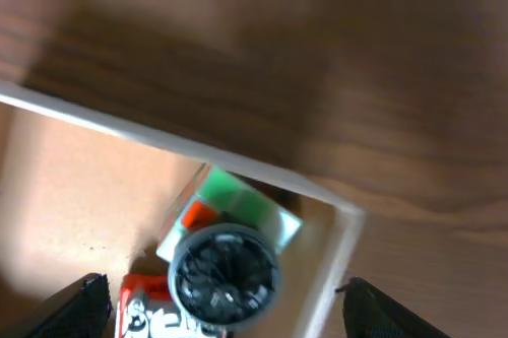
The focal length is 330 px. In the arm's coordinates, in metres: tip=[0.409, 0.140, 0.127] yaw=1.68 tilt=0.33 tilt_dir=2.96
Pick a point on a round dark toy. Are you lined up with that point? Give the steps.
Round dark toy: pixel (225, 276)
Spot straight below the gripper: (211, 246)
Gap right in the image ≈ 0.006 m
Gap up in the image ≈ -0.015 m
Image right, in the arm's axes = (cos(yaw), sin(yaw)) = (cos(1.68), sin(1.68)) = (-0.109, 0.994)
Image up, in the arm's axes = (-sin(yaw), cos(yaw)) = (-0.994, -0.109)
Move = gap right * image right + gap up * image up = 0.006 * (-0.109, 0.994) + (-0.015) * (-0.994, -0.109) = (0.014, 0.008) m
Goal = tip + move = (0.409, 0.140) + (0.014, 0.008) = (0.423, 0.148) m
Length of the move = sqrt(0.014^2 + 0.008^2) = 0.016 m
Lined up (within 0.02 m)? 0.016 < 0.02, so yes
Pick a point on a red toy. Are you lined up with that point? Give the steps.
Red toy: pixel (167, 327)
Spot straight below the gripper: (211, 246)
Gap right in the image ≈ -0.022 m
Gap up in the image ≈ -0.055 m
Image right, in the arm's axes = (cos(yaw), sin(yaw)) = (cos(1.68), sin(1.68)) = (-0.109, 0.994)
Image up, in the arm's axes = (-sin(yaw), cos(yaw)) = (-0.994, -0.109)
Move = gap right * image right + gap up * image up = -0.022 * (-0.109, 0.994) + (-0.055) * (-0.994, -0.109) = (0.057, -0.016) m
Goal = tip + move = (0.409, 0.140) + (0.057, -0.016) = (0.466, 0.124) m
Length of the move = sqrt(0.057^2 + (-0.016)^2) = 0.059 m
Lined up (within 0.02 m)? 0.059 >= 0.02, so no
